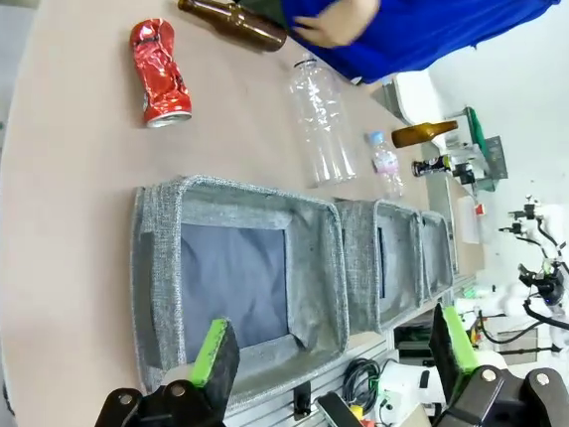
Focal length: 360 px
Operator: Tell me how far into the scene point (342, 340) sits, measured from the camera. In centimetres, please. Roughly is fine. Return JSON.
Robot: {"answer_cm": 49}
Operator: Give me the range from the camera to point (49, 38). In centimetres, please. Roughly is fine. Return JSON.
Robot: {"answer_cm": 29}
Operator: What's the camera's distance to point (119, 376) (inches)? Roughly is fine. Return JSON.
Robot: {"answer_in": 12}
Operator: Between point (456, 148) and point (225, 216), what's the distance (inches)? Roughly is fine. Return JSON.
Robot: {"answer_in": 76}
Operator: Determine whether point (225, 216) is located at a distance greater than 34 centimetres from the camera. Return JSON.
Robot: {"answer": true}
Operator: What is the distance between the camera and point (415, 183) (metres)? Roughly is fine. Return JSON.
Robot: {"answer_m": 1.11}
